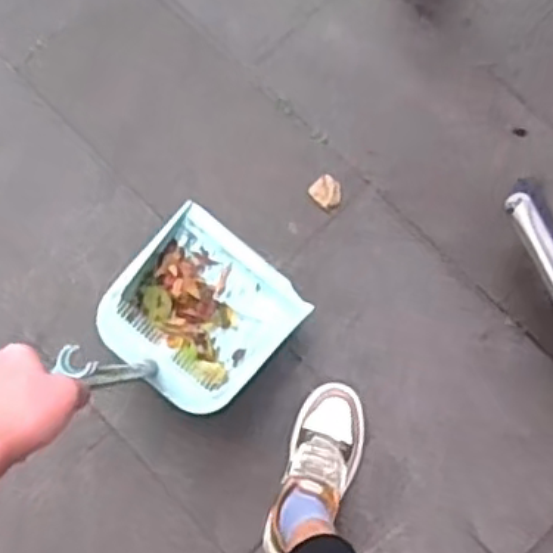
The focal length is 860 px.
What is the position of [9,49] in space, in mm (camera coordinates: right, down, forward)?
(-496, -422, 1574)

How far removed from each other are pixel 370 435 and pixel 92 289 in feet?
1.724

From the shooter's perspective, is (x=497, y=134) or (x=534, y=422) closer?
(x=534, y=422)

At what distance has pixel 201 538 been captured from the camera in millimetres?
1386

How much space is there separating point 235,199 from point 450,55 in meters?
0.485

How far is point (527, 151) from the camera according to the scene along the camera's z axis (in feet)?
5.140

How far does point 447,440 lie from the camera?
140.1 centimetres

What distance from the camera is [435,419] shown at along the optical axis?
1413 mm

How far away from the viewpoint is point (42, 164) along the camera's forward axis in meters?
1.526

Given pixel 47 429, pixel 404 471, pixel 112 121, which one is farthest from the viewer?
pixel 112 121

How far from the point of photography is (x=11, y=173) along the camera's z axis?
4.983 feet

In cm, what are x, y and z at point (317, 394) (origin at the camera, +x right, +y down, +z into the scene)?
(6.6, 19.1, 140.3)

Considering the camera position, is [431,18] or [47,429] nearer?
[47,429]

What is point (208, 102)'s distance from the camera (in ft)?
5.106

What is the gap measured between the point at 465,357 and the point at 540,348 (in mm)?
135

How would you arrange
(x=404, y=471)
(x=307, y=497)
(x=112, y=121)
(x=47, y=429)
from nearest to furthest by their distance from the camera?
(x=47, y=429)
(x=307, y=497)
(x=404, y=471)
(x=112, y=121)

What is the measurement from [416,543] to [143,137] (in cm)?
83.2

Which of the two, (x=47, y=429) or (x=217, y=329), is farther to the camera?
(x=217, y=329)

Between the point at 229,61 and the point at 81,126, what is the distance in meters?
0.293

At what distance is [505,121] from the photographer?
5.164 feet

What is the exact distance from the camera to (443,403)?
1.418 metres

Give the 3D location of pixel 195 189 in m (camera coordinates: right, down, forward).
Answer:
(-0.144, -0.155, 1.526)

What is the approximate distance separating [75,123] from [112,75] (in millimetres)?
114
